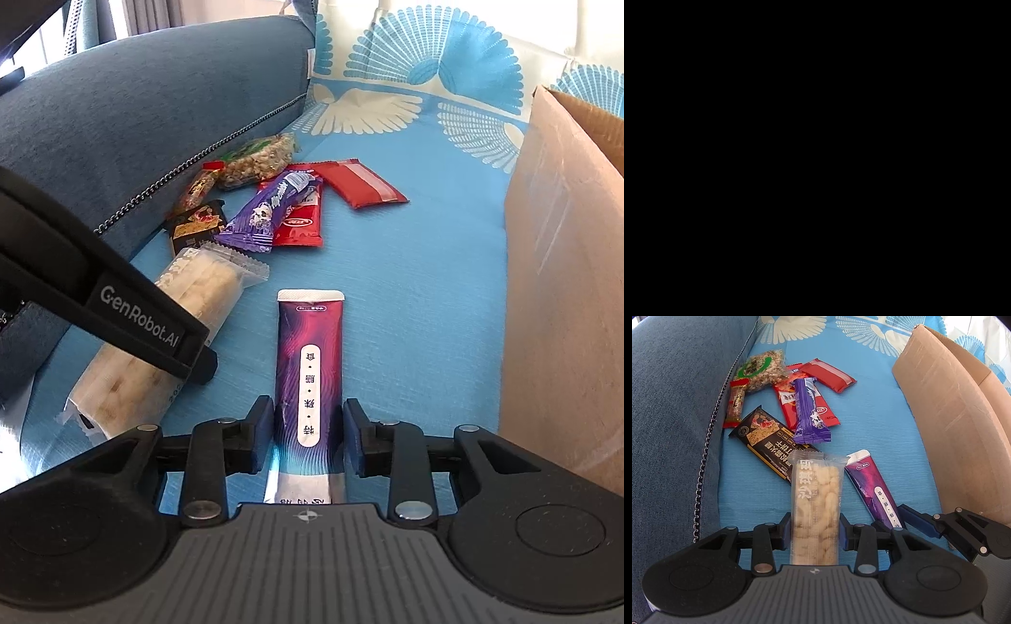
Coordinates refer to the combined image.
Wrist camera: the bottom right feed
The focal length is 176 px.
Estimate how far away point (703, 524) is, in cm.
12.9
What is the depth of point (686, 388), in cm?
10.2
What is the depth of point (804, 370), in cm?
23.9
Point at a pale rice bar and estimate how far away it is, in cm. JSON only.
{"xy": [817, 505], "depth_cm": 13.4}
